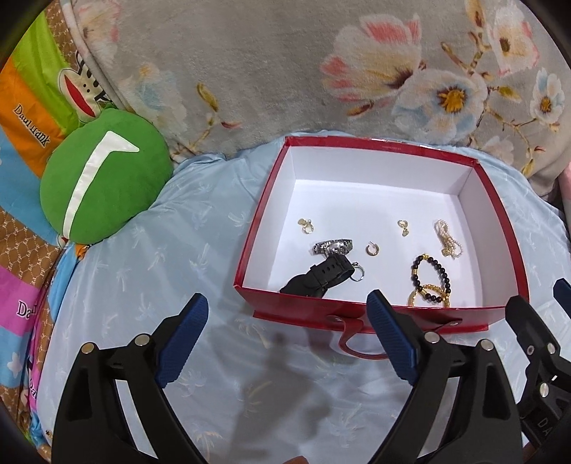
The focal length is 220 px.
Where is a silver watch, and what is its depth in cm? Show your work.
Location: (342, 245)
Endpoints: (312, 250), (352, 245)
Size in pixels = sqrt((352 - 312)^2 + (250 - 245)^2) = 40 px
Real size: about 5.4 cm
Depth = focal length * real size / size in pixels = 220 * 5.4 / 40 = 29.7 cm
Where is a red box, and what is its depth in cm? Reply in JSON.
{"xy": [353, 187], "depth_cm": 35.3}
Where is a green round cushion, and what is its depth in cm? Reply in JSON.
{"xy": [110, 170], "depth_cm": 34.8}
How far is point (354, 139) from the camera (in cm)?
29.4
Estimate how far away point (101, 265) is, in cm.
32.6
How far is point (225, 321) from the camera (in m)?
0.250
